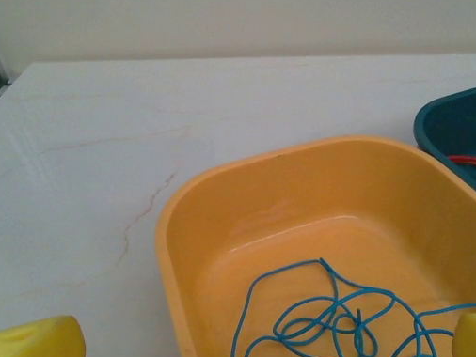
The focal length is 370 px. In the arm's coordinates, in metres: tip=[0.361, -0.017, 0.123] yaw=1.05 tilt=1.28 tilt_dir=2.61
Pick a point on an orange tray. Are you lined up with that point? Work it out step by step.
Orange tray: at (174, 254)
Where the gripper would land if lowered vertically: below the picture
Offset right in the picture ≈ -0.043 m
Offset up in the picture ≈ 0.067 m
Picture right, in the arm's axes = (cos(yaw), sin(yaw)) = (cos(1.05), sin(1.05)) = (0.498, 0.867)
Picture up, in the arm's axes = (-sin(yaw), cos(yaw)) = (-0.867, 0.498)
Move = offset right · picture right + offset up · picture up = -0.043 · (0.498, 0.867) + 0.067 · (-0.867, 0.498) = (-0.080, -0.004) m
Goal = tip + move = (0.361, -0.017) + (-0.080, -0.004) = (0.281, -0.021) m
Distance to move = √((-0.080)² + (-0.004)²) = 0.080 m
Lined up (within 0.02 m)? 0.080 ≥ 0.02, so no
